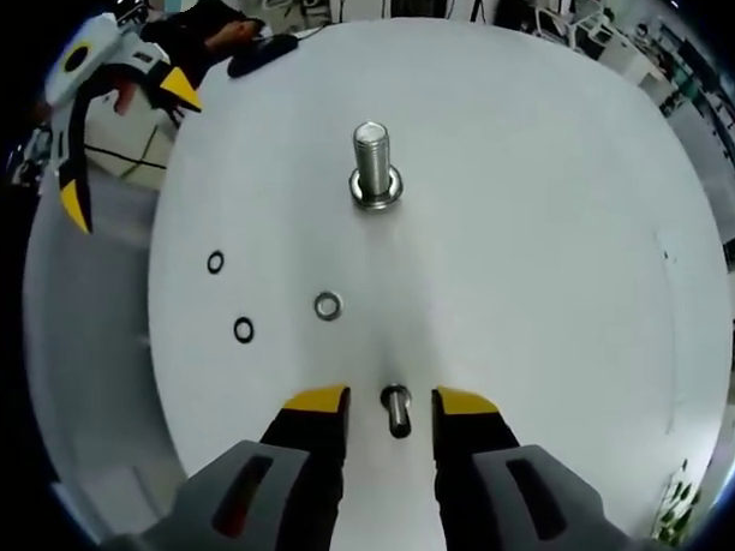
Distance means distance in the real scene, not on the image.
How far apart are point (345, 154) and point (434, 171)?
7.2 cm

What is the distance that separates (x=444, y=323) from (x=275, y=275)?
4.71 inches

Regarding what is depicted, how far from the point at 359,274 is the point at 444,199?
0.083 metres

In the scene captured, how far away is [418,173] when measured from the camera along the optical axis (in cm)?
18.2

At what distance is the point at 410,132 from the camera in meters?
0.192

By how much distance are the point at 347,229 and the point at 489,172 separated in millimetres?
124

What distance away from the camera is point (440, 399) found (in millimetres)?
89

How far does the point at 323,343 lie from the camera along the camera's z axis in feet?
0.525

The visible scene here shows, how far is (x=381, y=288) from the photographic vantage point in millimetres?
165

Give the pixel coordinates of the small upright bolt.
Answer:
(396, 412)

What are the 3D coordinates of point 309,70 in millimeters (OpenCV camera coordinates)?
(-73, -246, 227)

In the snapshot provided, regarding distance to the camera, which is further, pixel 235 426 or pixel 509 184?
pixel 509 184

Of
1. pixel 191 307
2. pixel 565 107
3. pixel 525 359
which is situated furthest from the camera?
pixel 565 107

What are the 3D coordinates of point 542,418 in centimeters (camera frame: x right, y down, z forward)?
(12.8, 10.6, 13.4)

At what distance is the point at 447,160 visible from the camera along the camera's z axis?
183 millimetres

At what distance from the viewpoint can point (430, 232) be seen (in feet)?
0.561

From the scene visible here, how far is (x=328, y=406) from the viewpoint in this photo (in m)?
0.083

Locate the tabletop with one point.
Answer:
(539,227)

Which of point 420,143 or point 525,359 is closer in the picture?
point 525,359
